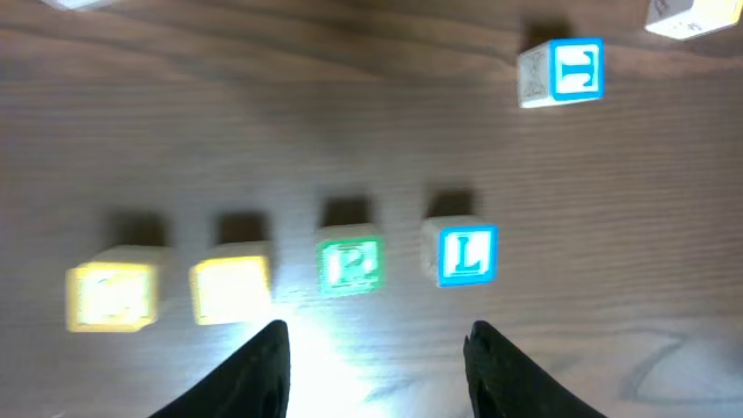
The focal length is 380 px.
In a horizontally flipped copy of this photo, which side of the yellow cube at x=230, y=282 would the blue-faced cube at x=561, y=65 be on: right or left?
Left.
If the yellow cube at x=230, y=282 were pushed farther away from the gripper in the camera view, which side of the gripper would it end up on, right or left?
Left.
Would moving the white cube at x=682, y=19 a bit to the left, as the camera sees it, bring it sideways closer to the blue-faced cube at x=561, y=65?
Yes.
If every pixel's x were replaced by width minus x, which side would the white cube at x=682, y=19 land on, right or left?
Left.
